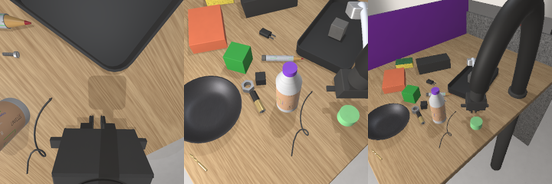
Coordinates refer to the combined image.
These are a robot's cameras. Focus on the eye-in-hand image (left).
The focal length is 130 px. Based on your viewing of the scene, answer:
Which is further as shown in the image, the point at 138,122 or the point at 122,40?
the point at 138,122

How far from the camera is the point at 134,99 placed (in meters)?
0.200

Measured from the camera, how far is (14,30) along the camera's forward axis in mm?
178

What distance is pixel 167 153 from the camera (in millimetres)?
1227

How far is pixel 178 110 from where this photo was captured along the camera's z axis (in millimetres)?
202

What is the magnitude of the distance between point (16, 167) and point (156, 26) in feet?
1.162

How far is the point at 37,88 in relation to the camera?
0.205 meters

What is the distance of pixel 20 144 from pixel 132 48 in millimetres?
263

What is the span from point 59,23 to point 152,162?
1.518 metres

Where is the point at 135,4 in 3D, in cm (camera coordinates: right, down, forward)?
(5.4, -11.0, 15.7)

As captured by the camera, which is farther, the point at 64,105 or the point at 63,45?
the point at 64,105

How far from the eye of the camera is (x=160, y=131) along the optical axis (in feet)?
0.708

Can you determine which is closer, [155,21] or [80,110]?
[155,21]

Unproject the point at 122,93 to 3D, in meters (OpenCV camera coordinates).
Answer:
(0.049, 0.003, 0.198)

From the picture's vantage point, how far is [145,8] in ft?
0.516

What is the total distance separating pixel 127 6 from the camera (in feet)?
0.518

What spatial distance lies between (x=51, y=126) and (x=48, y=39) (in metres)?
0.146
